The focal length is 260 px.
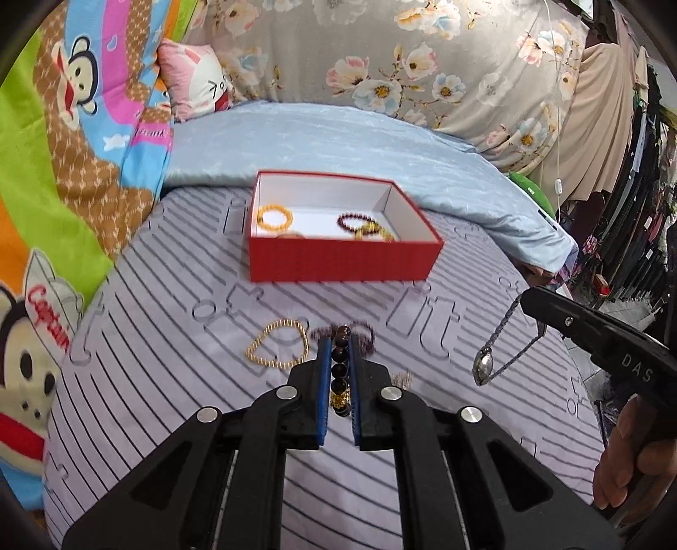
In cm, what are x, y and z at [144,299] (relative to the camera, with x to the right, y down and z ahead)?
(-21.5, 2.7, 22.8)

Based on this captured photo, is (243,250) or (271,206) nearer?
(243,250)

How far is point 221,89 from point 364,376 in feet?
3.731

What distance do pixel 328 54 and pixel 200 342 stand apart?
1.164 meters

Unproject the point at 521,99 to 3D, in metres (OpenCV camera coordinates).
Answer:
(0.894, -0.858, 0.809)

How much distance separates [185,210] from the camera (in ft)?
1.195

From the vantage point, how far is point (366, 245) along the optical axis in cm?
27.4

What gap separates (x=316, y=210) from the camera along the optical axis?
425 millimetres

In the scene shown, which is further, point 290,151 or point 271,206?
point 290,151

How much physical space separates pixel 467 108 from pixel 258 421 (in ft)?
4.638

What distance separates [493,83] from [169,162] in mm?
1355

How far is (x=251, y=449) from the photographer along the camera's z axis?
5.3cm

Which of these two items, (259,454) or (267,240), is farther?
(267,240)

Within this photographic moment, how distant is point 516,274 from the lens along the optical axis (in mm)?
414

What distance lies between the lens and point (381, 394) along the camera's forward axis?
0.254 ft

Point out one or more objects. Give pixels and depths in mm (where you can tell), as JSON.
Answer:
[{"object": "gold chain", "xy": [278, 349]}, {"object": "striped sheet", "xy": [169, 339], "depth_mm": 208}, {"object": "red box", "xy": [343, 265], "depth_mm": 291}, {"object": "watch face hanging free underneath", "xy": [483, 365]}, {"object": "dark bead bracelet", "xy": [339, 367]}, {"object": "orange bracelet", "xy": [275, 217]}]

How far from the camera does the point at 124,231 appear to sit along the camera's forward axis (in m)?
0.317

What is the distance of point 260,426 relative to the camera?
0.062 metres
